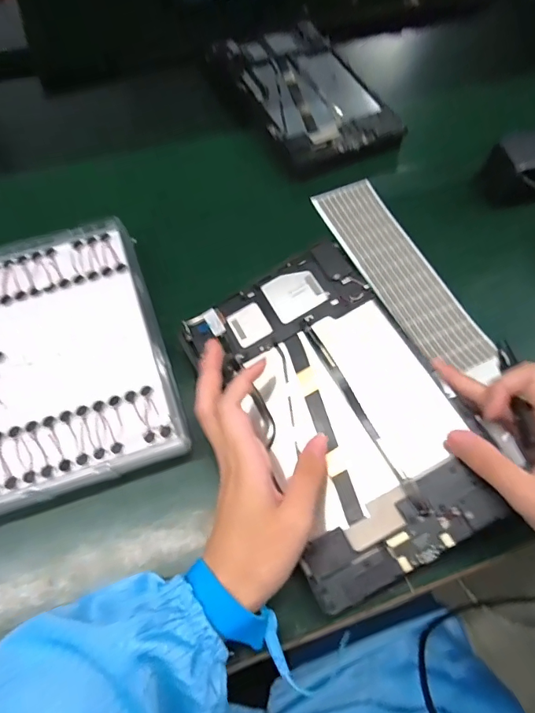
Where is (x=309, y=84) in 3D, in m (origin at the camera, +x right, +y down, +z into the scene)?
(0.052, -0.336, 0.552)

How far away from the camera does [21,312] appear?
0.362 metres

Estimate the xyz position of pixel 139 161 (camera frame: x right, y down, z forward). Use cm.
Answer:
(-19.9, -30.4, 69.7)

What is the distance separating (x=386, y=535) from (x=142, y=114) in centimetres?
67.7

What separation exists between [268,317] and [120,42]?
543 millimetres

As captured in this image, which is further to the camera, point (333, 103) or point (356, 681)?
point (333, 103)

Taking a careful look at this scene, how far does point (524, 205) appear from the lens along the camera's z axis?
46.9 cm

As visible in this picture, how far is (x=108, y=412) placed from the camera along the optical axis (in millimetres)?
329

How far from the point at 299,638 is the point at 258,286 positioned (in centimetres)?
26.0

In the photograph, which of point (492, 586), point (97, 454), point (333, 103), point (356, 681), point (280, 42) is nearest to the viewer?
point (97, 454)

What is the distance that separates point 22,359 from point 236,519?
208 mm

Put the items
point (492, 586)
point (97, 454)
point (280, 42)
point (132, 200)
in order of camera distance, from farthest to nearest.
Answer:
point (492, 586) > point (132, 200) > point (280, 42) > point (97, 454)

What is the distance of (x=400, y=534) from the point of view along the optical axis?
0.942 ft

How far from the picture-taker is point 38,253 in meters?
0.386

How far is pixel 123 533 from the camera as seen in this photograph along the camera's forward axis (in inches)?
12.61

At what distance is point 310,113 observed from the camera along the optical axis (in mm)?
524

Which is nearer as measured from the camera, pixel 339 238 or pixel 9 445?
pixel 9 445

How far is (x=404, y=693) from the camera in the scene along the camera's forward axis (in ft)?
1.325

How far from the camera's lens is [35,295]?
1.211ft

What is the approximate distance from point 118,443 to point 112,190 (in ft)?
1.679

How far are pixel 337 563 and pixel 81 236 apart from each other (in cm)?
33.4

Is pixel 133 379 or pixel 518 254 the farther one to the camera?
pixel 518 254

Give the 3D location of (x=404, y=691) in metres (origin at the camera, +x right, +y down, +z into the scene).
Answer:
(0.124, 0.304, 0.406)
